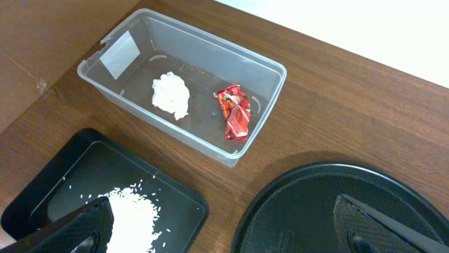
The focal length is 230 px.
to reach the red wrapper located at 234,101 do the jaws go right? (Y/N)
Y.
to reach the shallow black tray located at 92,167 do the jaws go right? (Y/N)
N.
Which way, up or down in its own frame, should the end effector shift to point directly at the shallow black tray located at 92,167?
Down.
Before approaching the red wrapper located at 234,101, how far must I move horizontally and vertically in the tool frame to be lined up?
Right by 2 cm / down by 7 cm.
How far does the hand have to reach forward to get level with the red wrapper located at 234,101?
Roughly 33 cm.
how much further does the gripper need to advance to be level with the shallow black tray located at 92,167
Roughly 26 cm.
